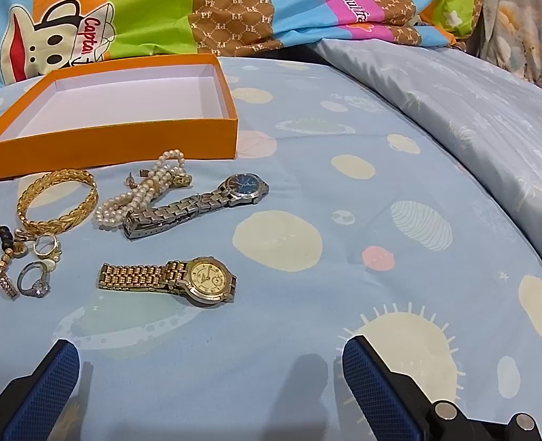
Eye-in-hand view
Query: Please tell me the depth of the orange box @ <102, 147> as seen from the camera. Report lengths in mm.
Result: Maybe 205 mm.
Query: At what distance from the camera does point <309, 66> appear (mm)?
Result: Somewhere near 484 mm.
Query: How far are the silver watch @ <199, 206> and the orange box @ <102, 147> from each other (mm)?
Result: It's about 89 mm.
Query: Work out how far the gold watch @ <171, 279> is from the camera's viewpoint. Report lengths in mm.
Result: Looks like 141 mm.
